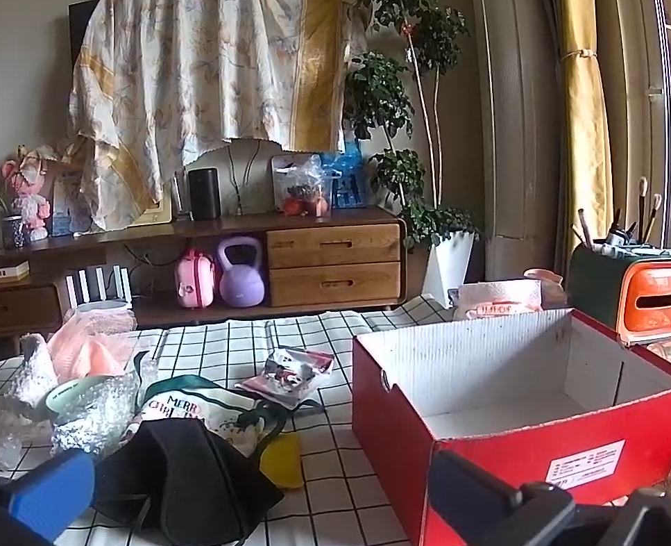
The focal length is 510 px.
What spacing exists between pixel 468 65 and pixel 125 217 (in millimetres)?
1577

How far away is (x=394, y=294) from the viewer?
202.9 centimetres

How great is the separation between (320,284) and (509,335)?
56.51 inches

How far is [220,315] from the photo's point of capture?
6.380ft

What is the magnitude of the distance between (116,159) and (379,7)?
122.5 centimetres

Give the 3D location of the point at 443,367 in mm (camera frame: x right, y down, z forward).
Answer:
(119, 100, 547)

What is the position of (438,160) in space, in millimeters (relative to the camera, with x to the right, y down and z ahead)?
(434, -470, 2092)

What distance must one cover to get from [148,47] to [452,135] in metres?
1.29

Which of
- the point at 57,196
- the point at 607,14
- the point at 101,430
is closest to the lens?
the point at 101,430

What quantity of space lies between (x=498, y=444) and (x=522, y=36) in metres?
1.88

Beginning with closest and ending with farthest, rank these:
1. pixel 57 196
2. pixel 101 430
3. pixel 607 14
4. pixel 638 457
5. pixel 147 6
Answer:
pixel 638 457, pixel 101 430, pixel 607 14, pixel 147 6, pixel 57 196

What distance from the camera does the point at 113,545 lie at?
34.9cm

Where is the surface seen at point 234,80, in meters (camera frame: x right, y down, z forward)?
(-0.382, -0.776, 1.949)

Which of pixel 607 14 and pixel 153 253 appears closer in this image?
pixel 607 14

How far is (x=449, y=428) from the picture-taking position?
0.53 metres

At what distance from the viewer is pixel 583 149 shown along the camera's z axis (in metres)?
1.70

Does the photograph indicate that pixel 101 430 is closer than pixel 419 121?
Yes

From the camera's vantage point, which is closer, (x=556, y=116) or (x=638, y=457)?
(x=638, y=457)

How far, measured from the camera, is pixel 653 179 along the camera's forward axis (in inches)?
65.07

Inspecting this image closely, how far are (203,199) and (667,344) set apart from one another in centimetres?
180.1

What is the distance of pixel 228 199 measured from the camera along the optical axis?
2.20 meters

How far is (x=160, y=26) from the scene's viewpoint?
1.88 meters

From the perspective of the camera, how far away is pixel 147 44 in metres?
1.87
